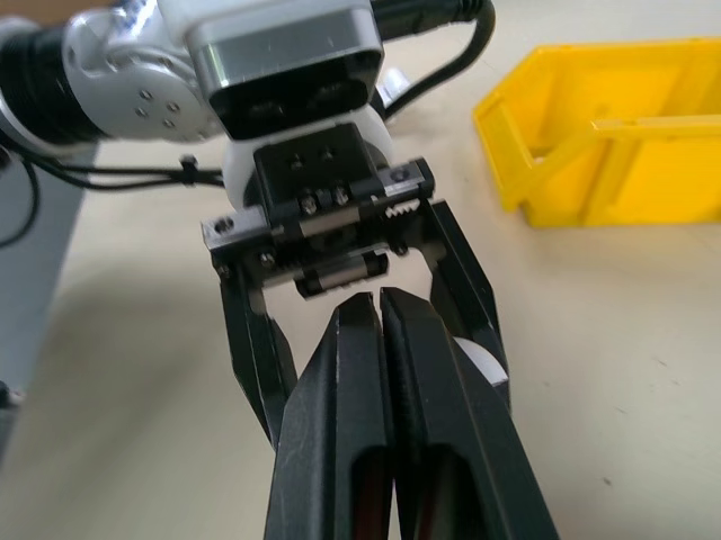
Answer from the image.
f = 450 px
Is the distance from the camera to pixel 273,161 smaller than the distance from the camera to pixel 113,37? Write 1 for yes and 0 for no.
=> 1
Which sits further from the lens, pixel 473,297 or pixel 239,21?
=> Pixel 473,297, it's more distant.
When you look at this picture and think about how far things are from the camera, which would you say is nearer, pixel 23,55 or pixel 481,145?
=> Pixel 23,55, it seems.
